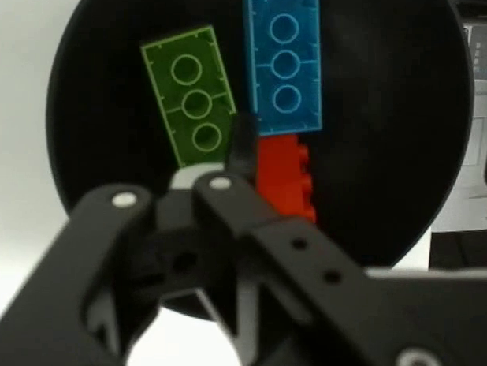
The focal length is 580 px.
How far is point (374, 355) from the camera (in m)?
0.069
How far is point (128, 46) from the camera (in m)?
0.244
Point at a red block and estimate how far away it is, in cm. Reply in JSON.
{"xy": [281, 172], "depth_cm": 25.5}
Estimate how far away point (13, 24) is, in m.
0.248
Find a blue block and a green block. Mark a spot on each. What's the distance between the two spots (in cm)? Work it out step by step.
Blue block: at (300, 64), depth ~ 25.8 cm
Green block: at (188, 98), depth ~ 25.4 cm
Difference in the image plane ~ 5.2 cm
Depth difference = 25.8 - 25.4 = 0.4 cm
Distance = sqrt(difference in the image plane**2 + depth difference**2) = sqrt(5.2**2 + 0.4**2) = 5.2 cm
